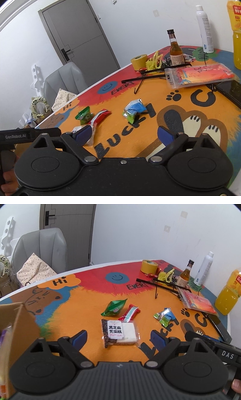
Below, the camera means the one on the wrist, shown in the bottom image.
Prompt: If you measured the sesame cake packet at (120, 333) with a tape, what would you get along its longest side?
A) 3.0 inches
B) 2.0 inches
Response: A)

